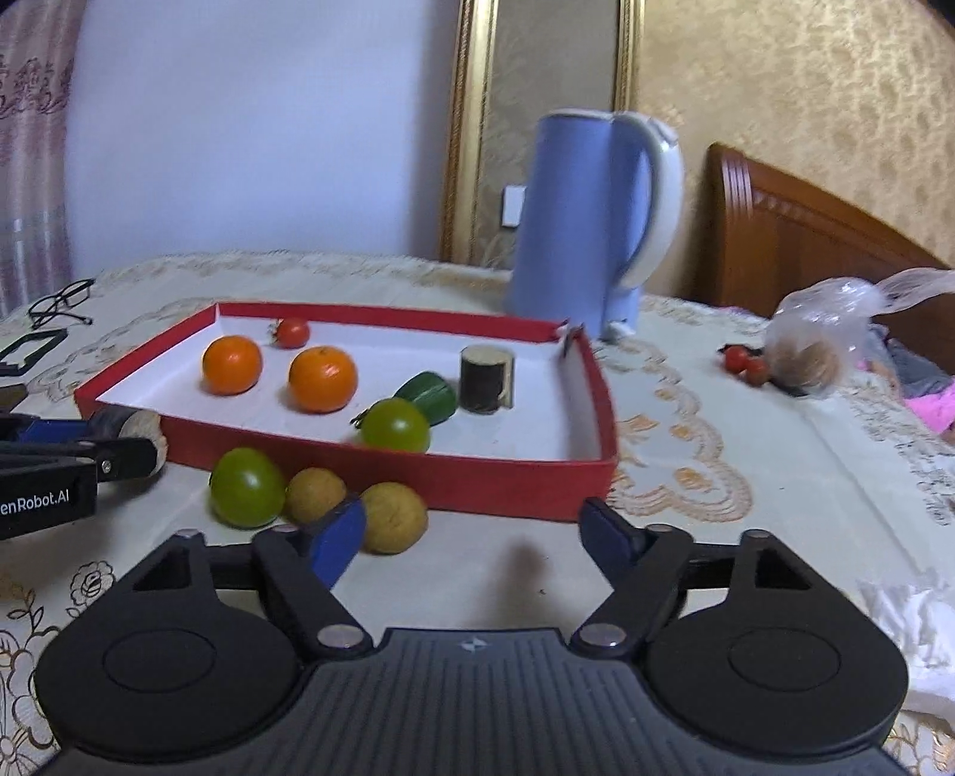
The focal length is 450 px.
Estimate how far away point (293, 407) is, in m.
0.267
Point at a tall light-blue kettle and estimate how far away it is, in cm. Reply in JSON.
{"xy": [604, 187], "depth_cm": 37.5}
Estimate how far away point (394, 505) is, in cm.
16.7
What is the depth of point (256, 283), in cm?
54.4
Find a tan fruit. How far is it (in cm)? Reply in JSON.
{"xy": [396, 510], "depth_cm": 16.6}
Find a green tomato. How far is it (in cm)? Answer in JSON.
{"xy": [246, 486], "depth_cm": 16.5}
